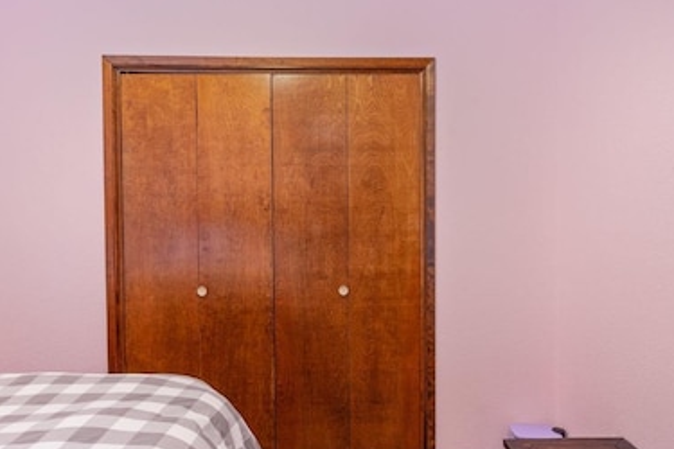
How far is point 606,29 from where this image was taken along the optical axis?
185cm

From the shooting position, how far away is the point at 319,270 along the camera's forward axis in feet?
7.80

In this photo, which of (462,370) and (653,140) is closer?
(653,140)

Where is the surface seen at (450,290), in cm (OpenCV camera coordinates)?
(57, 33, 236)

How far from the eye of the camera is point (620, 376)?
177 cm

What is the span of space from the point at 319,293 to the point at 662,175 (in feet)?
5.01

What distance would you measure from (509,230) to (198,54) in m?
1.76

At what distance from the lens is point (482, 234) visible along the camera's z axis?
7.69 ft

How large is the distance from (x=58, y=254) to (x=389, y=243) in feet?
5.37

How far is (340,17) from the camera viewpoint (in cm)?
232

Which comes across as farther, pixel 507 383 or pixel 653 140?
pixel 507 383

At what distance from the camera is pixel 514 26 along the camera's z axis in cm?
229

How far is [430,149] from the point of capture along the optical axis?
91.1 inches

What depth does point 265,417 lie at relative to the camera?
2400 mm

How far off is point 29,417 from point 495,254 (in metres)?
1.95

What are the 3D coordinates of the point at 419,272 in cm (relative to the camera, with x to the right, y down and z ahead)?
(42, 24, 237)

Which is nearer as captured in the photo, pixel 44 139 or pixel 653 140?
pixel 653 140

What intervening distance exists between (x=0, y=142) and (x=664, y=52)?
2856 mm

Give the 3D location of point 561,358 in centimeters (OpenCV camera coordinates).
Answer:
(110, 65, 228)

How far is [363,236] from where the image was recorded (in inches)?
93.1

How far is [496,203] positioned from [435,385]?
3.13 ft
